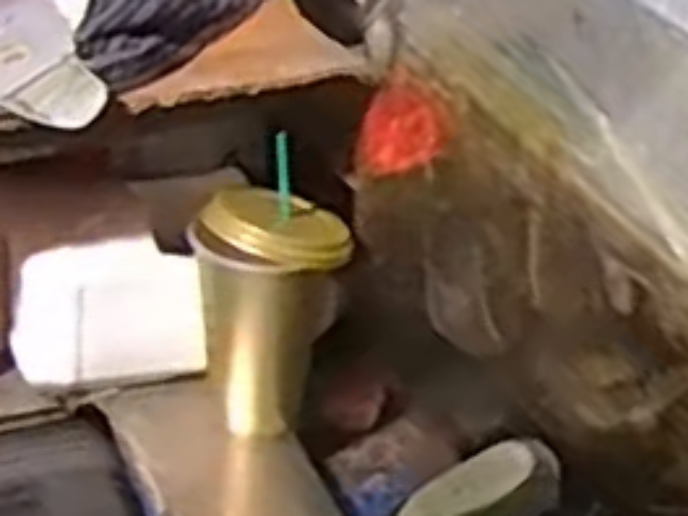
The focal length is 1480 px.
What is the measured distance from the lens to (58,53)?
1015 mm

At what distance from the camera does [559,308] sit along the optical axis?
3.543 ft

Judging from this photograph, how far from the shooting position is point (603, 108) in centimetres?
85.4

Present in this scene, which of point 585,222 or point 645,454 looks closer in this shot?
point 585,222

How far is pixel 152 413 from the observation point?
3.792ft

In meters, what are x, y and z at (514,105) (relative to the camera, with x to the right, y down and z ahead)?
(0.113, -0.102, 0.995)

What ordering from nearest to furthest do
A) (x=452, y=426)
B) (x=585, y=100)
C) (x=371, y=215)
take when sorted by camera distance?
1. (x=585, y=100)
2. (x=371, y=215)
3. (x=452, y=426)

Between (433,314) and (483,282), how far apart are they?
0.09 m

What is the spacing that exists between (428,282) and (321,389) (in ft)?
0.58

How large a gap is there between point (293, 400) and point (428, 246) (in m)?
0.18

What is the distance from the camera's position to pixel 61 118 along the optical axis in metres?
0.95

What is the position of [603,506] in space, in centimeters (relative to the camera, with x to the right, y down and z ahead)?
(19.1, 18.4, 112.4)

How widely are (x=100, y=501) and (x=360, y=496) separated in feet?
0.72

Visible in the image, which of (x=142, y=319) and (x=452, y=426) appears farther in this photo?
(x=452, y=426)

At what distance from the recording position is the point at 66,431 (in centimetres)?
114.5

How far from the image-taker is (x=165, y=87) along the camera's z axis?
3.404 feet

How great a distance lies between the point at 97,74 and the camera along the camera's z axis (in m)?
0.98

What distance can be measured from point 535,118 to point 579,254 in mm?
90

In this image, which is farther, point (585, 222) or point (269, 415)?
point (269, 415)

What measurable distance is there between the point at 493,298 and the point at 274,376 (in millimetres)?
205

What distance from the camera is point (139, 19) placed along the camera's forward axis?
1.08 metres

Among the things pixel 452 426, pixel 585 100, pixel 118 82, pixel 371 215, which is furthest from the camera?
pixel 452 426

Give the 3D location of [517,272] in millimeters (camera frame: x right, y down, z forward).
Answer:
(116, 9, 1005)
